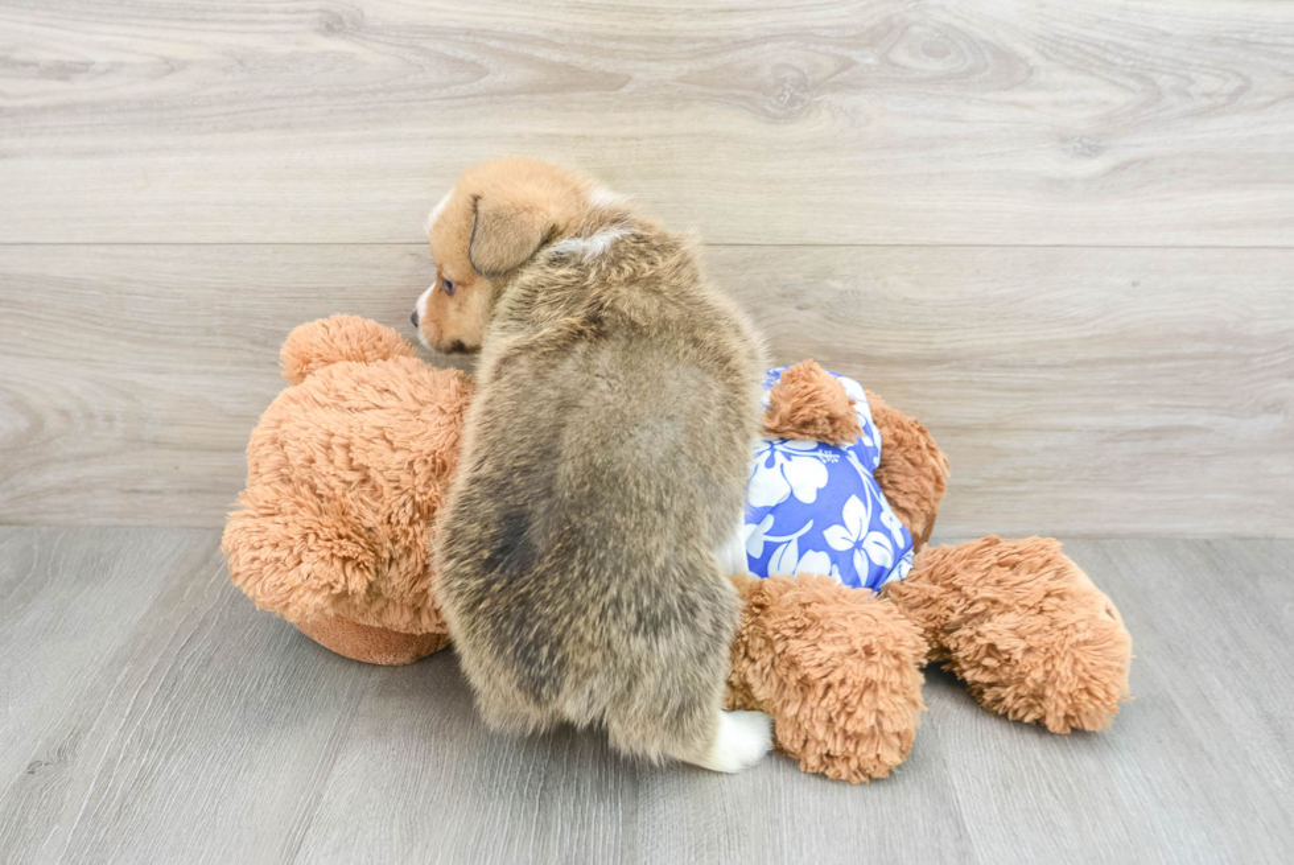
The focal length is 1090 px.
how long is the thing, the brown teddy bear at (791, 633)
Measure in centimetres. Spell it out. forty centimetres
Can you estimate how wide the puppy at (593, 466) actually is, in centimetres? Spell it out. thirteen centimetres
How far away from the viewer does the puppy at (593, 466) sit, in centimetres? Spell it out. forty-three centimetres
